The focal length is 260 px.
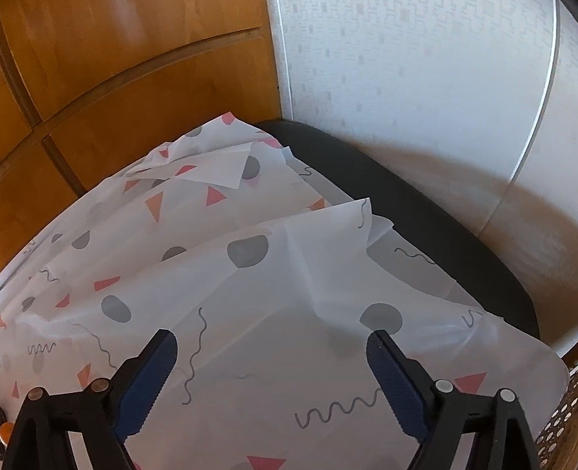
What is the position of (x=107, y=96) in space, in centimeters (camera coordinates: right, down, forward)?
(-24.9, -20.5, 25.7)

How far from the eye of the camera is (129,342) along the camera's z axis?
7.51 inches

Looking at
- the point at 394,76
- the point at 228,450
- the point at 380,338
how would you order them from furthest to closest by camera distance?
the point at 394,76
the point at 228,450
the point at 380,338

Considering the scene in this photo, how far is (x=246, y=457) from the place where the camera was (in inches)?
5.23

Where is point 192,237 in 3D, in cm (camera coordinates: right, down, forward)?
(-10.4, 0.1, 26.5)

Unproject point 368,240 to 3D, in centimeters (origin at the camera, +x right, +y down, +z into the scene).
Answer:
(7.9, 0.4, 24.8)

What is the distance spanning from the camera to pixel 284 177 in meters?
0.32

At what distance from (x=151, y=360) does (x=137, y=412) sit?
0.071ft

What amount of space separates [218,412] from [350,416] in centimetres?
10.0

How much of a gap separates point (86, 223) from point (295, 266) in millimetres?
323

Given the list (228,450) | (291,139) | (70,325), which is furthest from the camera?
(291,139)

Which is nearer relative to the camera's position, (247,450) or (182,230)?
(247,450)

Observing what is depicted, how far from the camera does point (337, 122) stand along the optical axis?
0.39 m

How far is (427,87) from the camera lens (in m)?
0.23

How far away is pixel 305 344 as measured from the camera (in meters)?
0.19

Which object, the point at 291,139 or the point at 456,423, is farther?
the point at 291,139

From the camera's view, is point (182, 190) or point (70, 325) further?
point (182, 190)

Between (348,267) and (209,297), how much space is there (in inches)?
4.54

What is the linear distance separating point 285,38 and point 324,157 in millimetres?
235

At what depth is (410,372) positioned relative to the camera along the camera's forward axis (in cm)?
7.1

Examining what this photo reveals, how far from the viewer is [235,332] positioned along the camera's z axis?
195 mm

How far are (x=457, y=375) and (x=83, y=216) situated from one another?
0.49m

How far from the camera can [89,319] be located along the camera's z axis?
0.612ft
